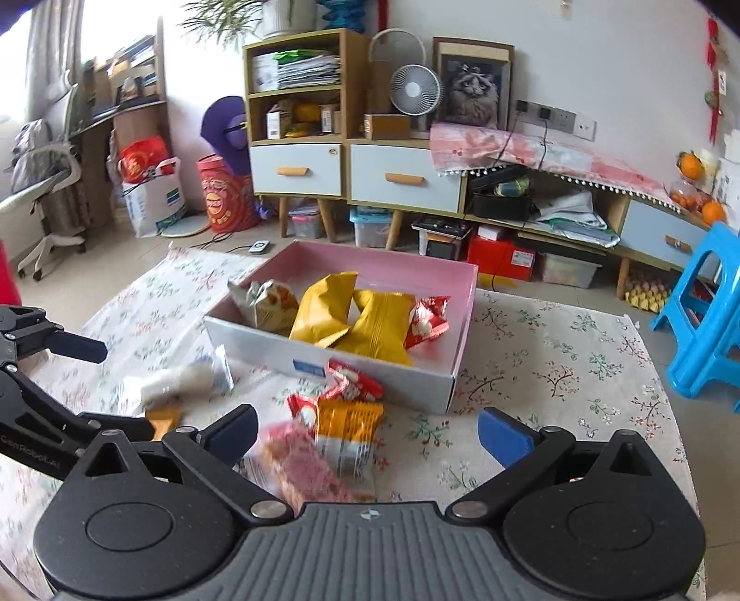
Q: Distance of pixel column 553, row 197 from the lens in m? Return JSON.
A: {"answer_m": 0.972}
Q: Estimate the distance between the camera and the floral tablecloth at column 555, row 361. In m, please. Return JSON.
A: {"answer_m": 0.339}
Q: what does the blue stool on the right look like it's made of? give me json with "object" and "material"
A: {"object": "blue stool", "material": "plastic"}
Q: Can you measure pixel column 263, row 246 to the floral tablecloth at column 555, row 361 in m? Return JSON.
A: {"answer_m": 1.167}
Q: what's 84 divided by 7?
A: 84 divided by 7 is 12.
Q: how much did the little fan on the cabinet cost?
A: i can't tell what the fan cost just from a photo.
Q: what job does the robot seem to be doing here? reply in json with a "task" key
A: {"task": "sorting packaged snacks between the table and an open box"}
Q: Taking depth into account, what's the distance between pixel column 244, row 120 and pixel column 198, row 209 in m? Return JSON.
A: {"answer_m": 0.725}
